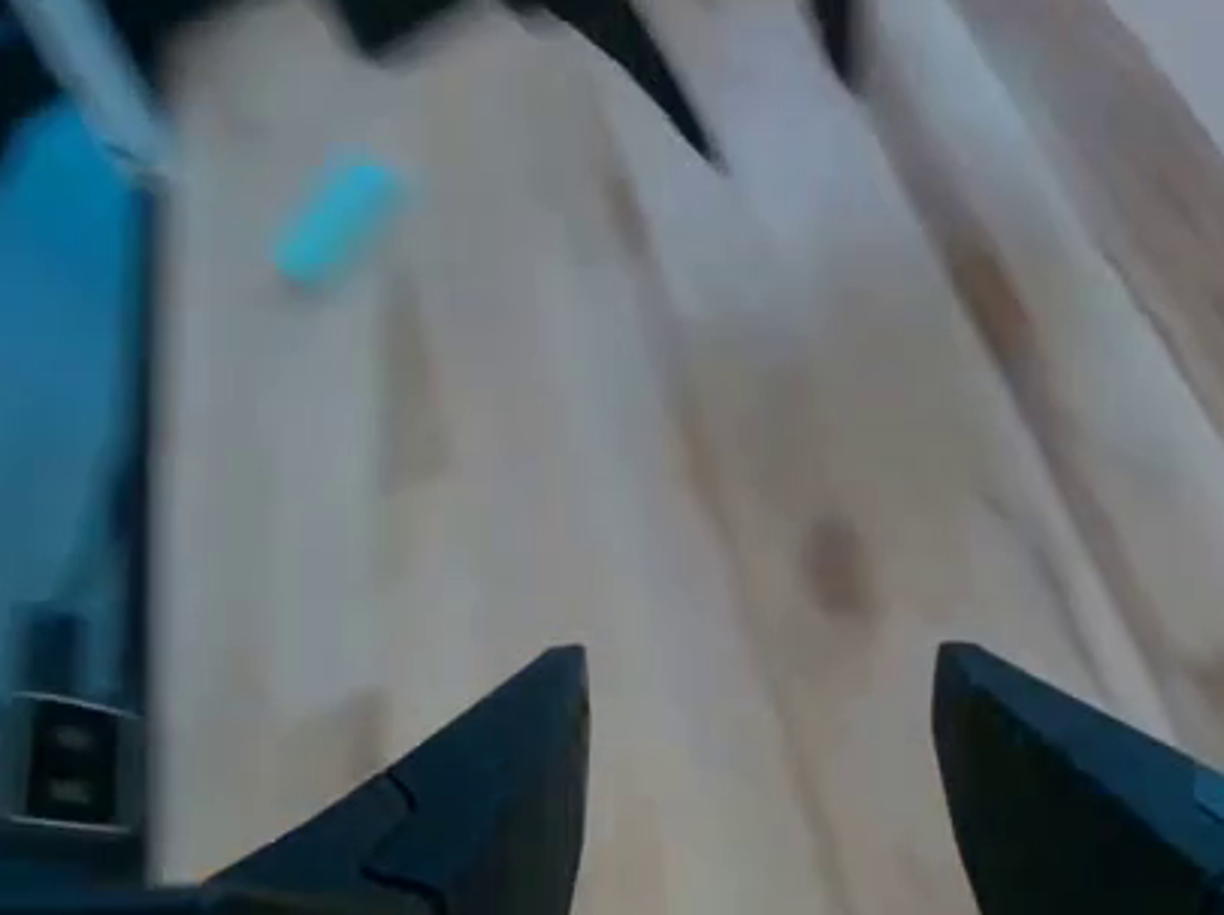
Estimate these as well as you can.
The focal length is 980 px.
- the teal block at x=340, y=221 distance from lens: 16 inches
